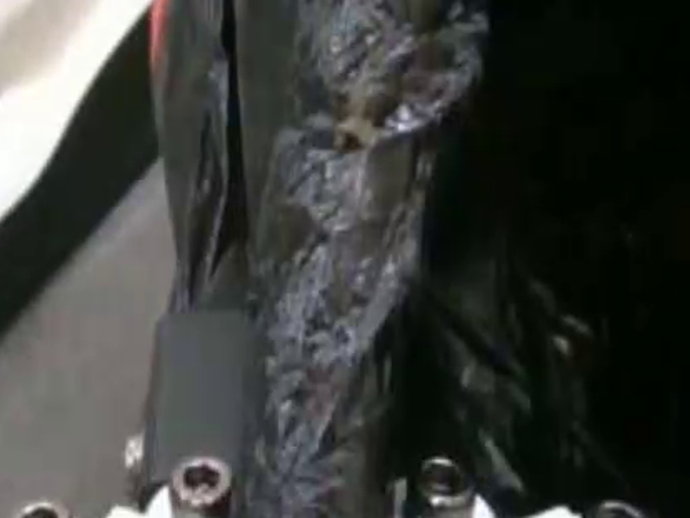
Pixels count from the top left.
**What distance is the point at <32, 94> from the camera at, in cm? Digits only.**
23.8

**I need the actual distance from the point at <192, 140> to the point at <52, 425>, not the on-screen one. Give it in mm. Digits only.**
258

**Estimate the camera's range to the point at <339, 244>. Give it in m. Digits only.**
0.094

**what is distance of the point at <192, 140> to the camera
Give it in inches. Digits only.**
5.6

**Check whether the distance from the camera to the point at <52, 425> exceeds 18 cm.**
Yes

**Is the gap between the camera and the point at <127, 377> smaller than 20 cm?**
No

